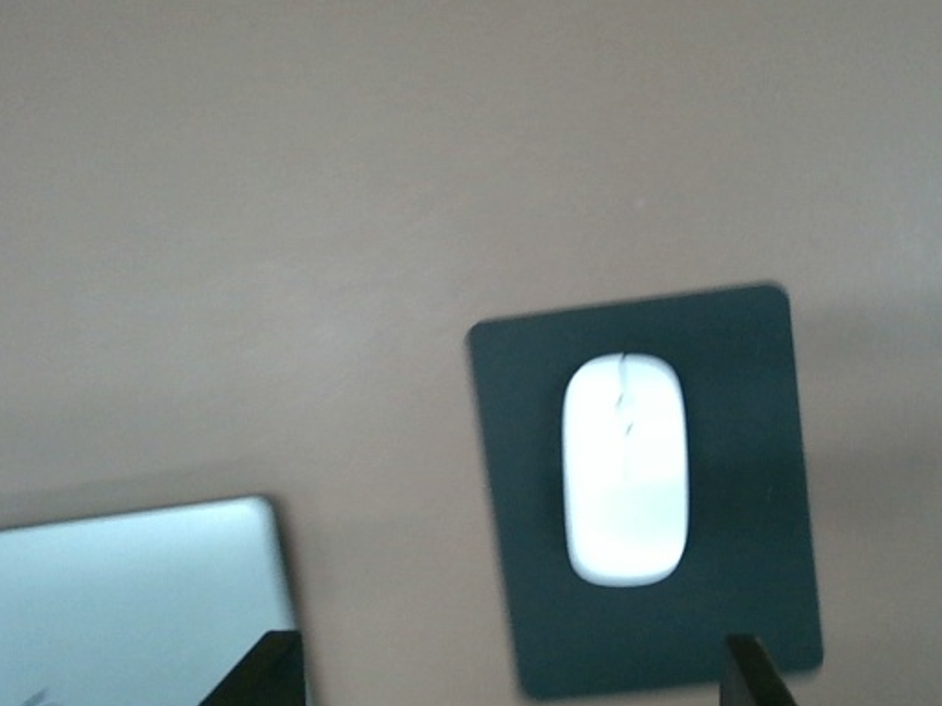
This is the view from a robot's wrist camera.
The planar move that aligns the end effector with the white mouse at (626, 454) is 43 millimetres right and 23 millimetres up.
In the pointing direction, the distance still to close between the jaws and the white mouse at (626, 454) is 173 millimetres.
